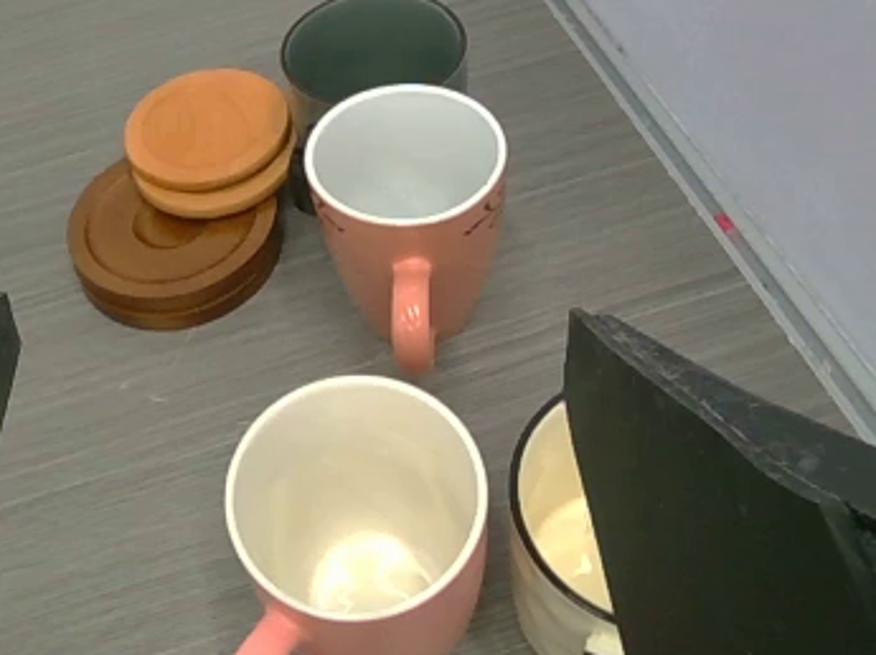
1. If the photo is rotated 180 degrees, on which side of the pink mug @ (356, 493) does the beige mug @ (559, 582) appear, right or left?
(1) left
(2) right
1
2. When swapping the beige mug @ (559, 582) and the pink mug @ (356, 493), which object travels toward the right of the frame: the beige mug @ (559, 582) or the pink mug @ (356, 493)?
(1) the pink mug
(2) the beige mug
1
